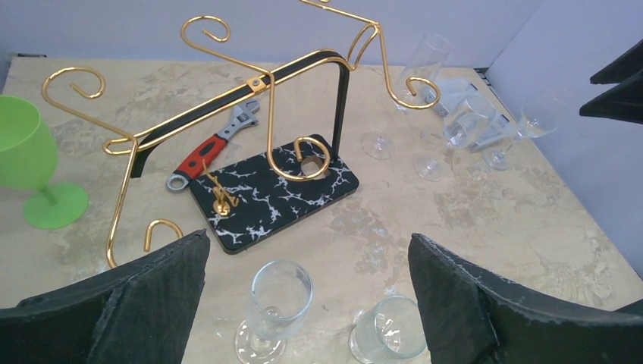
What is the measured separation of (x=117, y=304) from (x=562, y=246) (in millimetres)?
791

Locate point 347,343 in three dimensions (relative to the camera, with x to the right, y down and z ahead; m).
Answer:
(0.029, 0.220, 0.452)

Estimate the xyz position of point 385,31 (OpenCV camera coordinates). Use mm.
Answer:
(144, -375, 793)

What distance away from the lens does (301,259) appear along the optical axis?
0.503 m

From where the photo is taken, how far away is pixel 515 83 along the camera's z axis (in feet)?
3.088

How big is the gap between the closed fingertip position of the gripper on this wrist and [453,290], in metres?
0.069

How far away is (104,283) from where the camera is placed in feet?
0.279

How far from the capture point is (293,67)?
35.2cm

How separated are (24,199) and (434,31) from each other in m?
0.898

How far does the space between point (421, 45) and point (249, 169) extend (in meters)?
0.338

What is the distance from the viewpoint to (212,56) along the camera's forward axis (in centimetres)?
70.7

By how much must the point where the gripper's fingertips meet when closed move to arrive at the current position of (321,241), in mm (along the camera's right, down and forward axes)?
(-1, 68, 381)

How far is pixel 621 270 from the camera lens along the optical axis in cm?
66.4

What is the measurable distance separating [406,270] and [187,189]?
0.379 meters

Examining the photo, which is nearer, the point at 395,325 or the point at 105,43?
the point at 395,325

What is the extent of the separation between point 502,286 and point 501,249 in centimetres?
60.6

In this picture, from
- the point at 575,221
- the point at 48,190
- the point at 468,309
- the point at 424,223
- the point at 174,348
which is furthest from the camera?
the point at 575,221

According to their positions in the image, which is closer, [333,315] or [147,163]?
[333,315]

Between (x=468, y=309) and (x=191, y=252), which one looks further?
(x=191, y=252)

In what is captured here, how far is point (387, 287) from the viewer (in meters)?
0.514

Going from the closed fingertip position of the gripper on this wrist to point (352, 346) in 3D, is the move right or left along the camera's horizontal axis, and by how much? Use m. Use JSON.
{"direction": "right", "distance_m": 0.043}

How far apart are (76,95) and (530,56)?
1077 millimetres

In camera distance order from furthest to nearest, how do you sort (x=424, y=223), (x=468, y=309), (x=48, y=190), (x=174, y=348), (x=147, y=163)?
(x=424, y=223)
(x=147, y=163)
(x=48, y=190)
(x=174, y=348)
(x=468, y=309)

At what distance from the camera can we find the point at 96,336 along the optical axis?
7.4 cm

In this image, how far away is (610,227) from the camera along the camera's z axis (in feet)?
2.464

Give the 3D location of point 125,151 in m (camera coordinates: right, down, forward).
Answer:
(-0.182, -0.030, 0.292)

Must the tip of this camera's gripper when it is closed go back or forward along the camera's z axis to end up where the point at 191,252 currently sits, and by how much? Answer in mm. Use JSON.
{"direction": "back", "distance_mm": 23}
